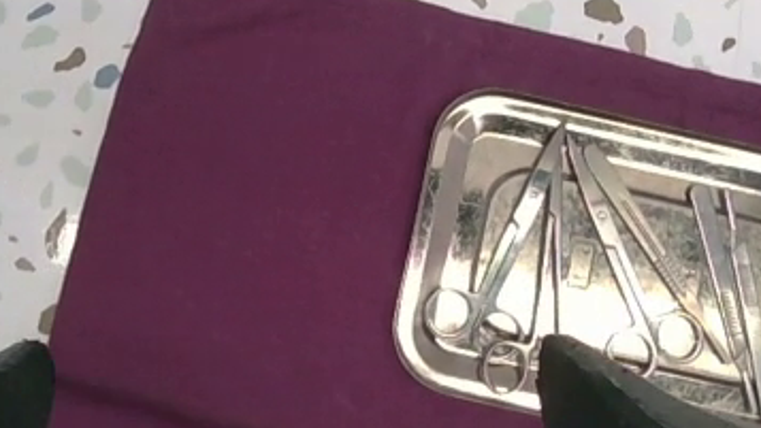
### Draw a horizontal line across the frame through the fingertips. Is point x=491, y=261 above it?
yes

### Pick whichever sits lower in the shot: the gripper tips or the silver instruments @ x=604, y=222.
the gripper tips

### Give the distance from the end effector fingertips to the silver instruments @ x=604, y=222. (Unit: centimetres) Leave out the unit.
33.6

